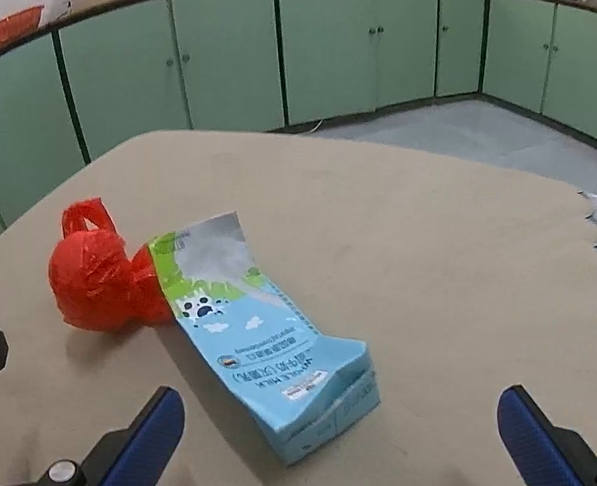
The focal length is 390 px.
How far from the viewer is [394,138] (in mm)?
1627

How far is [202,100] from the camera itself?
144.5cm

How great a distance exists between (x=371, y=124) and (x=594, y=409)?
5.916 feet

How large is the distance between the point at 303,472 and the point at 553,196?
0.264 metres

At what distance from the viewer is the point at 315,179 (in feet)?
0.975

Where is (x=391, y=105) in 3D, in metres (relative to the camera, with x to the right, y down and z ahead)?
(0.489, -0.760, 1.988)

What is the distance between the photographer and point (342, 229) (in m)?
0.242

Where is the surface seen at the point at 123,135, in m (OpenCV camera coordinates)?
(-0.678, -0.422, 1.355)

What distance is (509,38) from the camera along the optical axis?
5.753 feet

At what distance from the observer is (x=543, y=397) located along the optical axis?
5.12 inches

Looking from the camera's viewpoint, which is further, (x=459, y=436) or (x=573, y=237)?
(x=573, y=237)

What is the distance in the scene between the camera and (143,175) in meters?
0.351

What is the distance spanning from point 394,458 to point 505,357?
2.76 inches

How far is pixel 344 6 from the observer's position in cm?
147.1

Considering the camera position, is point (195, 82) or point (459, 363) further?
point (195, 82)

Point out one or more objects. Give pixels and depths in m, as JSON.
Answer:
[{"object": "carton", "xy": [271, 351], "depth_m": 0.145}, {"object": "red bag", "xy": [103, 275], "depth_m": 0.165}]

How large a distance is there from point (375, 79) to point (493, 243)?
68.56 inches

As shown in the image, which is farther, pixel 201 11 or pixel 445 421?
pixel 201 11
